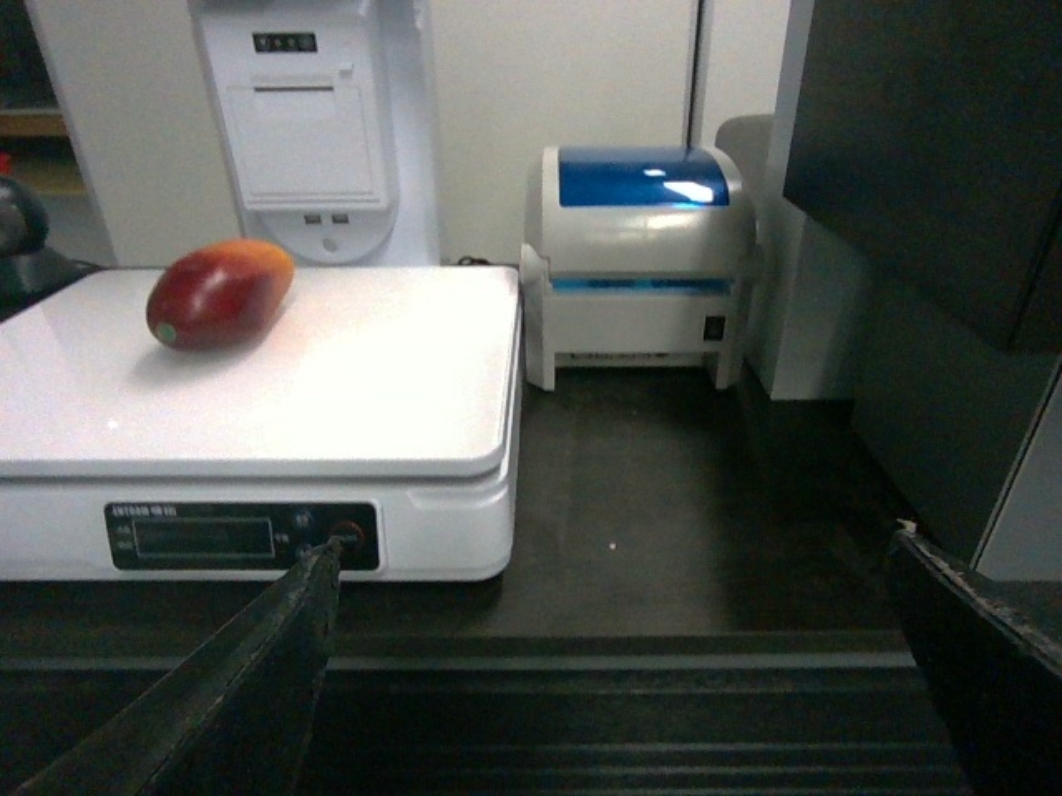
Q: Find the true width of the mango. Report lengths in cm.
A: 7.8 centimeters.
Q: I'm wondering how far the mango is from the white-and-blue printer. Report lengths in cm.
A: 28.6 centimeters.
